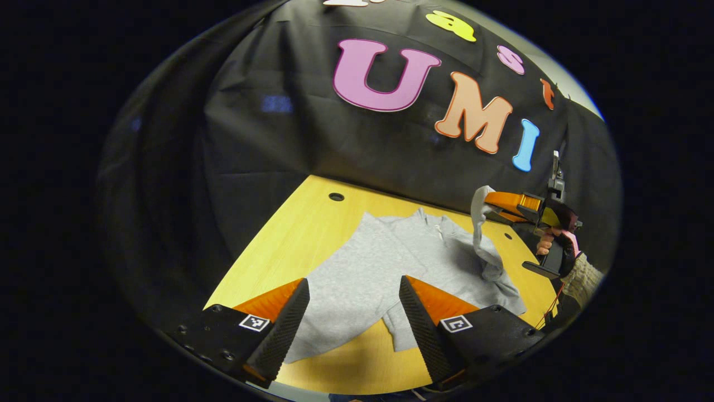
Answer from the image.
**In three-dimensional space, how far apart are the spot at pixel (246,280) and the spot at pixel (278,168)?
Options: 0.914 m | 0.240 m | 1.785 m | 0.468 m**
0.468 m

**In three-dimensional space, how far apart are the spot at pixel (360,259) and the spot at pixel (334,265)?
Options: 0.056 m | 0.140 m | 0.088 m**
0.056 m

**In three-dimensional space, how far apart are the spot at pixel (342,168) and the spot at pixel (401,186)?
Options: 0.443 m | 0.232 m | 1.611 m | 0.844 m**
0.232 m

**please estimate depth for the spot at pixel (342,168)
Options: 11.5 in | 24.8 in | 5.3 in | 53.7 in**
24.8 in

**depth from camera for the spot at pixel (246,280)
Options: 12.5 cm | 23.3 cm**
23.3 cm

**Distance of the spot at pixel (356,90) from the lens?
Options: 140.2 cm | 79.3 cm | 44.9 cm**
44.9 cm

